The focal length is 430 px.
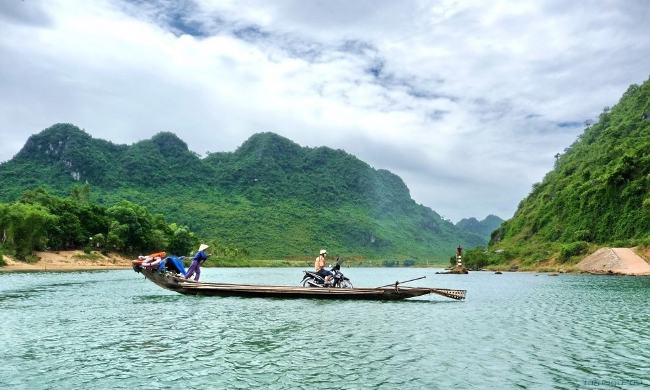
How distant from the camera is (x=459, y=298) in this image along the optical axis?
81.6 feet

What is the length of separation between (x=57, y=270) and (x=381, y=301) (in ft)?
180

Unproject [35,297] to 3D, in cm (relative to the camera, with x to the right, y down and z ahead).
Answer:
(-1662, 587, 2484)

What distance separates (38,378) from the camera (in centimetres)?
909

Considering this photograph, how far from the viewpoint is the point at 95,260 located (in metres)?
75.6

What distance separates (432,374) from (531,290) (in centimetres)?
3071

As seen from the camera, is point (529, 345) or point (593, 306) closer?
point (529, 345)

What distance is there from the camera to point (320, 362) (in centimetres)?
1062

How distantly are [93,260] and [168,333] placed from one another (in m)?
70.8

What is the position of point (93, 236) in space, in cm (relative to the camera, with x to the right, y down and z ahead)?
(-4154, 752, 7762)

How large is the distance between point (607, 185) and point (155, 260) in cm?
7743

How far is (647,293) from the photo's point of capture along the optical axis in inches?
1174

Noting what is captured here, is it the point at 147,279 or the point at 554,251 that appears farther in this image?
the point at 554,251

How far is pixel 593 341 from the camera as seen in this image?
13.4 metres

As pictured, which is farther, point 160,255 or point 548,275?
point 548,275

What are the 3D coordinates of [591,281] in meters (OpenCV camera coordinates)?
(28.33, 9.21, 45.97)

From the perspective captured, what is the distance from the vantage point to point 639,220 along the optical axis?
67688 mm

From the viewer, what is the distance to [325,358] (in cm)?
1101

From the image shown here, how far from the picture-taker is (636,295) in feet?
94.3

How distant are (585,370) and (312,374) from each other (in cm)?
633

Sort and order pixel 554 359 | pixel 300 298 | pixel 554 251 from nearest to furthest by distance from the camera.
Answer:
pixel 554 359 → pixel 300 298 → pixel 554 251

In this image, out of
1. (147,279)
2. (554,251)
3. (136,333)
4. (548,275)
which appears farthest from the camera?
(554,251)

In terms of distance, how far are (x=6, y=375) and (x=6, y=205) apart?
6711 cm
